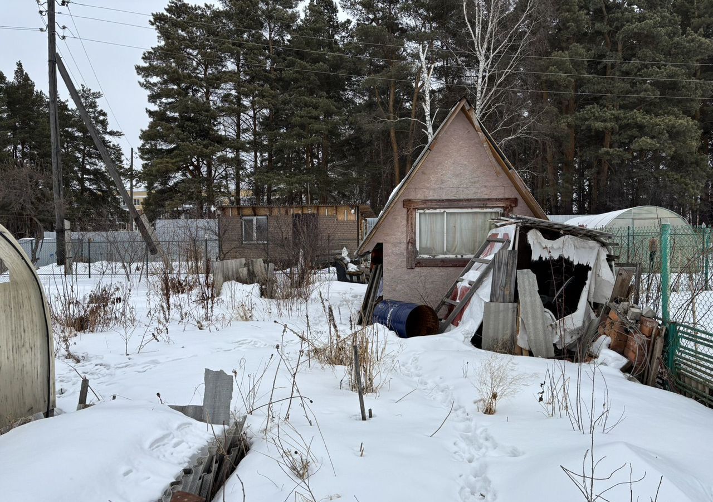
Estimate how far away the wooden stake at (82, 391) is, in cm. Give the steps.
Edges: (85, 377), (79, 410)
Actual span ≈ 26.7 cm
Span in pixels = √((85 − 79)² + (410 − 377)²) = 34 px
Focal length ≈ 430 px
Distance = focal length × actual span ÷ span in pixels = 430 × 26.7 ÷ 34 = 337.7 cm
